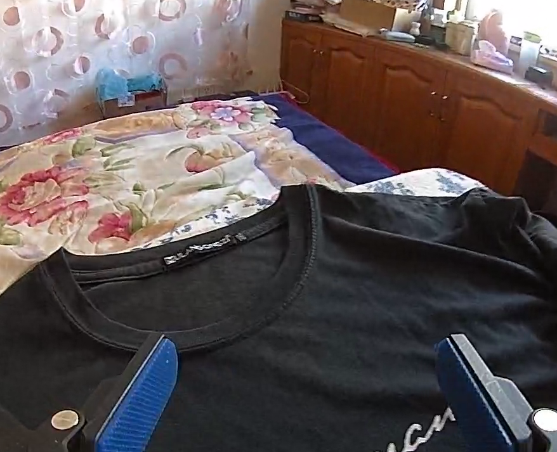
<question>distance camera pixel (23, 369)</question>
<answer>16 centimeters</answer>
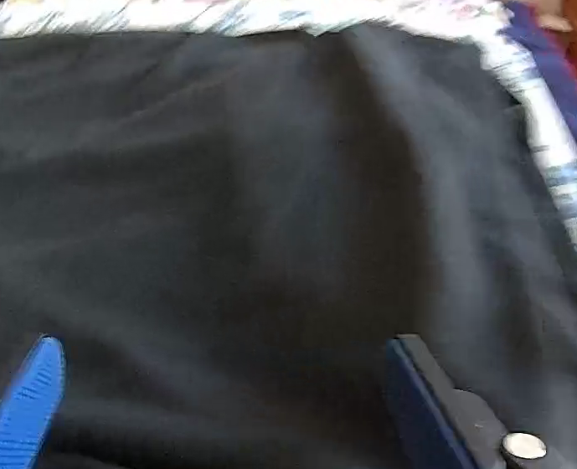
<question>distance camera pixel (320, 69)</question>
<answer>27 centimeters</answer>
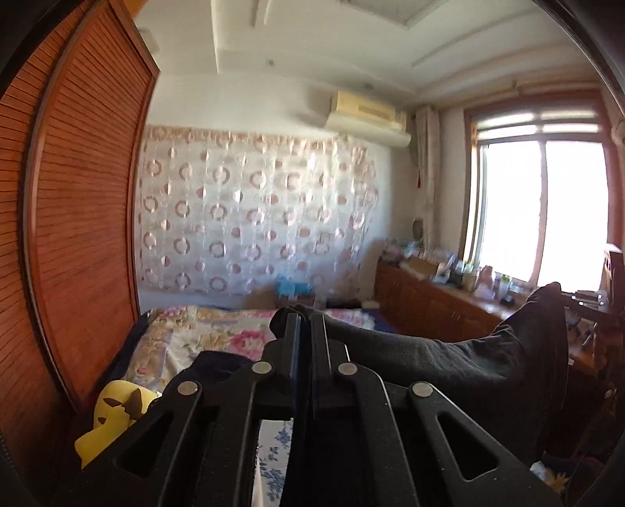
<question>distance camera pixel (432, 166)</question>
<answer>185 centimeters</answer>
